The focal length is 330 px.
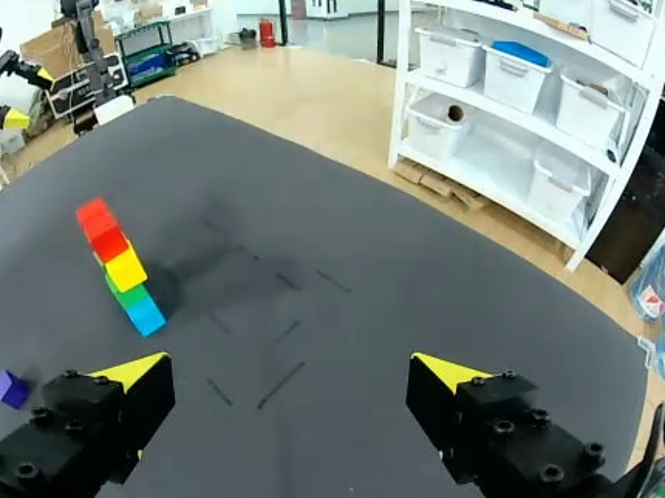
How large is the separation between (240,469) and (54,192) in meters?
0.61

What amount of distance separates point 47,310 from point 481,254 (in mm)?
558

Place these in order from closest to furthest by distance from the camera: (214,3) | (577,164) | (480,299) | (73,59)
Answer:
1. (480,299)
2. (577,164)
3. (73,59)
4. (214,3)

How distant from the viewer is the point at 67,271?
1.123 feet

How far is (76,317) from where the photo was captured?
295mm

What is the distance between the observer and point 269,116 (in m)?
2.17

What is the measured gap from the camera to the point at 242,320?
0.31 m

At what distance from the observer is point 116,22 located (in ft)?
8.41

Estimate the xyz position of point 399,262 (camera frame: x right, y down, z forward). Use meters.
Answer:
(0.076, 0.015, 0.366)

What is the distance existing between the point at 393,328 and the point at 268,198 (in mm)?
246

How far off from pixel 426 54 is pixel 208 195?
4.101 ft

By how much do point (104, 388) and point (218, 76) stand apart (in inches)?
137.92

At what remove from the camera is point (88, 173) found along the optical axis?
0.51m

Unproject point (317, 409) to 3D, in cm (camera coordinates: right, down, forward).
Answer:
(-1.0, 13.5, 25.4)

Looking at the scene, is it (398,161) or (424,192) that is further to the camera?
(398,161)

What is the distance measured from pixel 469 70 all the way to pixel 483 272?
118.4 centimetres

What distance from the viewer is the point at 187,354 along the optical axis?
0.923ft

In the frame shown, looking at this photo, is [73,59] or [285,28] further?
[285,28]

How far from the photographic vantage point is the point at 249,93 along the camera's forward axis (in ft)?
8.18

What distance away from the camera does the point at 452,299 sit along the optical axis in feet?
1.08

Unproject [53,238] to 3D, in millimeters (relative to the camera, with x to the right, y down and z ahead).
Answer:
(-445, -15, 384)

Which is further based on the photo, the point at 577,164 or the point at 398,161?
the point at 398,161

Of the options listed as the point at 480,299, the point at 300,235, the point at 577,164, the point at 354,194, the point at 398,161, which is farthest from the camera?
the point at 398,161
